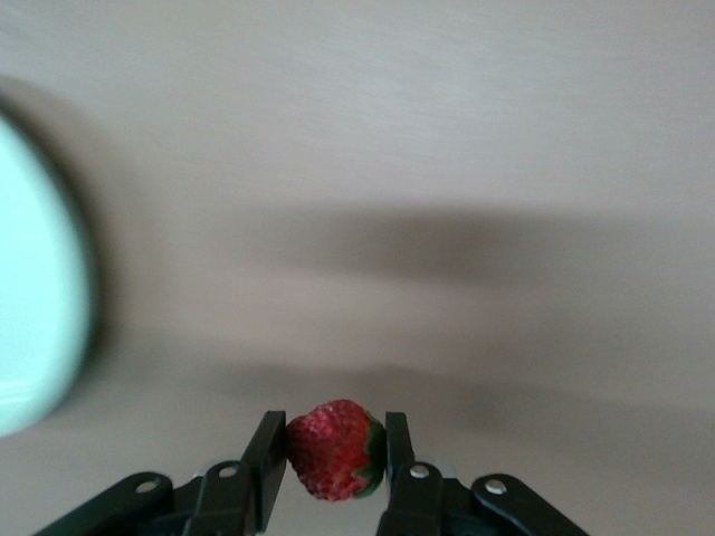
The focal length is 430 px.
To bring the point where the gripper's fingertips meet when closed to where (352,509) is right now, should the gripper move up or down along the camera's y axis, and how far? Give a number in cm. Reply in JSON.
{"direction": "down", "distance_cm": 6.6}

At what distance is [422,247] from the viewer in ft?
0.631

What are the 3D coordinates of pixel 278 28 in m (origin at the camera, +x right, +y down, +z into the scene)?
(-0.035, -0.103, 0.181)

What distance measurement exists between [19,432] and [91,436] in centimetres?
5.1

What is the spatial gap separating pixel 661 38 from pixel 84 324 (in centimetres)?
27.5

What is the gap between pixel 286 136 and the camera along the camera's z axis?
7.52 inches

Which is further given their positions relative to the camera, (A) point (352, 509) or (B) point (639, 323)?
(A) point (352, 509)

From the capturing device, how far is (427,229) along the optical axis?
19.0cm

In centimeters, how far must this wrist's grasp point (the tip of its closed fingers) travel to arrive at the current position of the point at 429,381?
6.2

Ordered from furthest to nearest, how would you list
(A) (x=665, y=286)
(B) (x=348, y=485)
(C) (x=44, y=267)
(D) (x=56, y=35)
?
(C) (x=44, y=267), (D) (x=56, y=35), (A) (x=665, y=286), (B) (x=348, y=485)

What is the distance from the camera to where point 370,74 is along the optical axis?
0.179 metres

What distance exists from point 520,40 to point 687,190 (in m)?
0.088

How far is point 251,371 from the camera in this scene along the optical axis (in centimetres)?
22.4

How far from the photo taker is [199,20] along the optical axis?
0.185m

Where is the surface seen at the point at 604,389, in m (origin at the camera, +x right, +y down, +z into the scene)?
(0.110, 0.052, 0.193)

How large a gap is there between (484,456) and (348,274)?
0.112 meters

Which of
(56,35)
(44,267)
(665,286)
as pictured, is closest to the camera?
(665,286)

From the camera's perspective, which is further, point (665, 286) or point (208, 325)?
point (208, 325)

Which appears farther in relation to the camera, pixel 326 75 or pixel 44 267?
pixel 44 267

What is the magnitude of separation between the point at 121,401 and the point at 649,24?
30.5 centimetres

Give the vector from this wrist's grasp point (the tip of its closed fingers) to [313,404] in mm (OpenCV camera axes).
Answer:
(-14, 6, 58)

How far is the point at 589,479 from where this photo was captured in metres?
0.205

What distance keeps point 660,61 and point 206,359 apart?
0.783 ft

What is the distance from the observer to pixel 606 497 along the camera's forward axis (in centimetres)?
20.6

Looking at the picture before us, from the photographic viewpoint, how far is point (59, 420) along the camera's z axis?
256 millimetres

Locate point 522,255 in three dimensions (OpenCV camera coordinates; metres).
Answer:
(0.069, -0.008, 0.185)

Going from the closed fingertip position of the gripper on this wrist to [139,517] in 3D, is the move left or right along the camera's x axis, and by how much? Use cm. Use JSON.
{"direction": "left", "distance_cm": 4.1}
